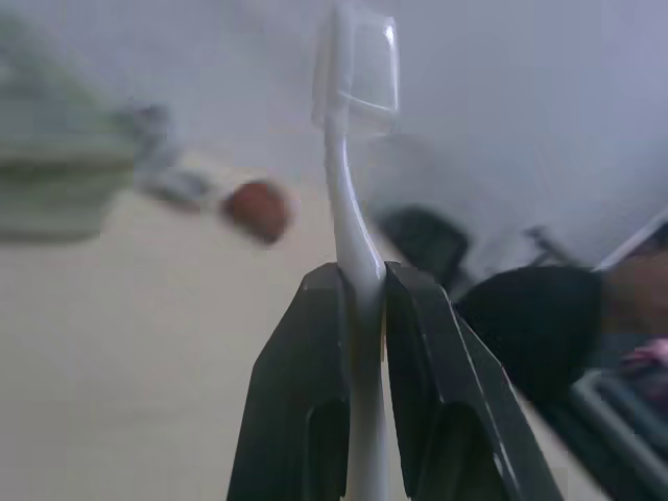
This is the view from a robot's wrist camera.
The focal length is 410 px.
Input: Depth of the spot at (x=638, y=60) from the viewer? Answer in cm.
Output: Somewhere near 83 centimetres.
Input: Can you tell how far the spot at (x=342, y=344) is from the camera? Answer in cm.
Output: Approximately 6 centimetres.
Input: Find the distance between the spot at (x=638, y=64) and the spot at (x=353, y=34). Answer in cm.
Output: I get 99 centimetres.
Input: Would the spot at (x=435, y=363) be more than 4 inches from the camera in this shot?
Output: nope
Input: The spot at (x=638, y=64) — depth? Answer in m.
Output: I'd say 0.83 metres.
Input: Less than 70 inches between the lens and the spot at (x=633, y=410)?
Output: yep
